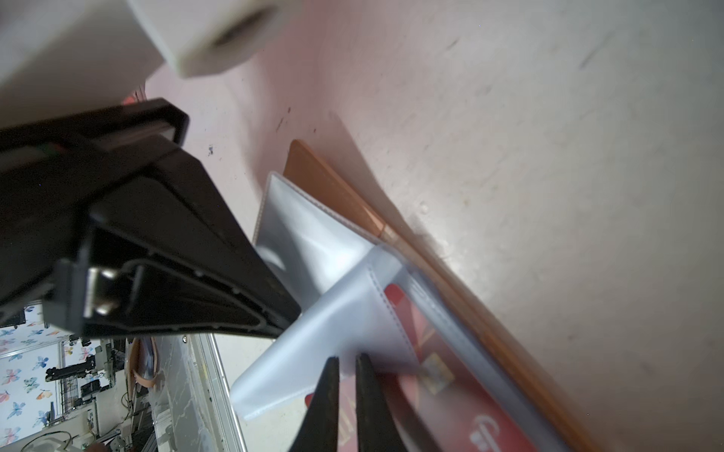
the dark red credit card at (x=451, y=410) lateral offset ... 3 cm right.
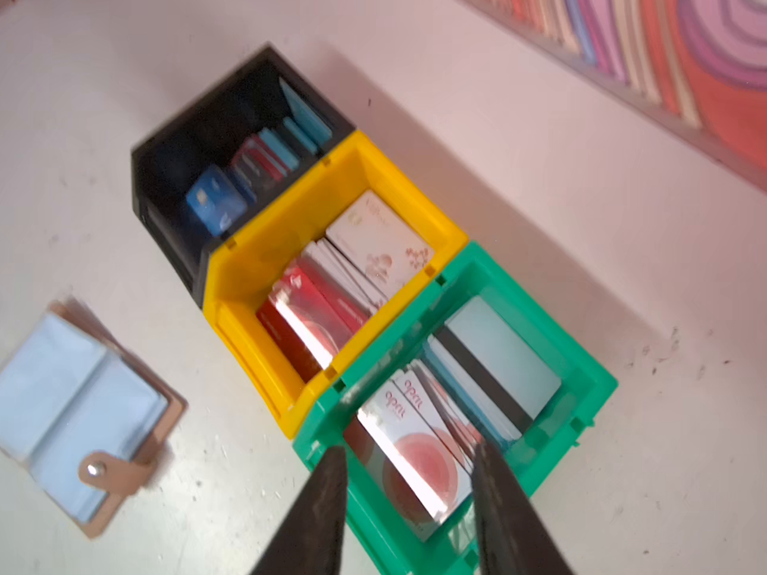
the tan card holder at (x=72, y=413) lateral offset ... 27 cm left.
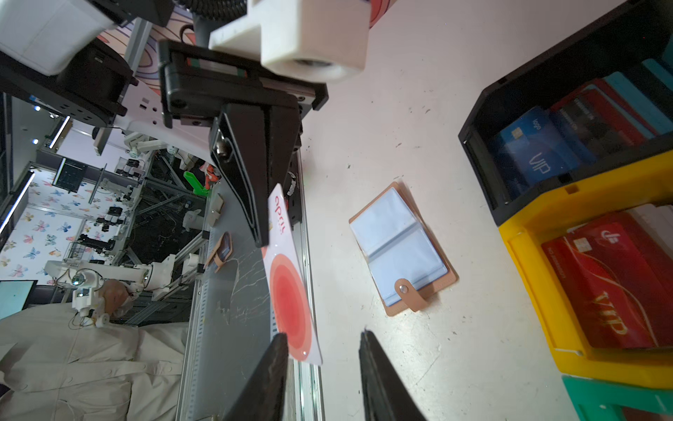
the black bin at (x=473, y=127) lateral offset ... 18 cm right.
